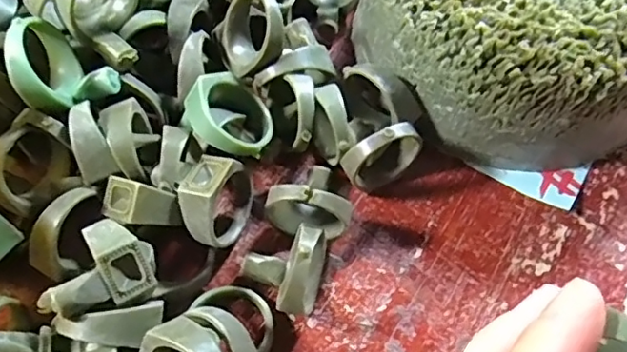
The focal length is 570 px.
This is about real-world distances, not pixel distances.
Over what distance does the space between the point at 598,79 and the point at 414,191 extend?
0.213 feet

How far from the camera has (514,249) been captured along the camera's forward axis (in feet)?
0.603

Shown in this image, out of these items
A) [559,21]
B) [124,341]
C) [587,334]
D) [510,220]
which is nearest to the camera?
[587,334]

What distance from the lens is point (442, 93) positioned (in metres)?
0.181

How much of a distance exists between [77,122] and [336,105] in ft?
0.253

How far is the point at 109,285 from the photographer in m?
0.148

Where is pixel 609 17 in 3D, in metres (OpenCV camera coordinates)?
(0.087, -0.047, 0.168)

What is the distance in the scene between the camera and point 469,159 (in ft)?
0.644

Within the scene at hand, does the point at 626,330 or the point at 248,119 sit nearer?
the point at 626,330

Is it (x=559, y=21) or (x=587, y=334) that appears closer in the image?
(x=587, y=334)

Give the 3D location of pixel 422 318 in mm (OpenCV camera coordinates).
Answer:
(33, 43, 174)

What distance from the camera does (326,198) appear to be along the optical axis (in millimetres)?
162

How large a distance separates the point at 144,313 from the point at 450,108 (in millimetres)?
111

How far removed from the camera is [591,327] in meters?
0.107

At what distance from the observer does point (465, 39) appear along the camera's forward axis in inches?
6.67

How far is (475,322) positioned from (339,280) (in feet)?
0.140

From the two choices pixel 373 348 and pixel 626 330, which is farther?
pixel 373 348

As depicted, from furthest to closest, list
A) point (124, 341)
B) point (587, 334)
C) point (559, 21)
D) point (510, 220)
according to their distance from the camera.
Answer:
1. point (510, 220)
2. point (559, 21)
3. point (124, 341)
4. point (587, 334)

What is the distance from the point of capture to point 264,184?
7.64 inches

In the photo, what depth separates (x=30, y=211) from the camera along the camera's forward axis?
0.571ft

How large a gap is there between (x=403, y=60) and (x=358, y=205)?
0.050 metres

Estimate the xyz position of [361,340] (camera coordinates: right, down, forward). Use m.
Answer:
(0.014, 0.049, 0.171)

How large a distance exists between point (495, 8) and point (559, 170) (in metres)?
0.063
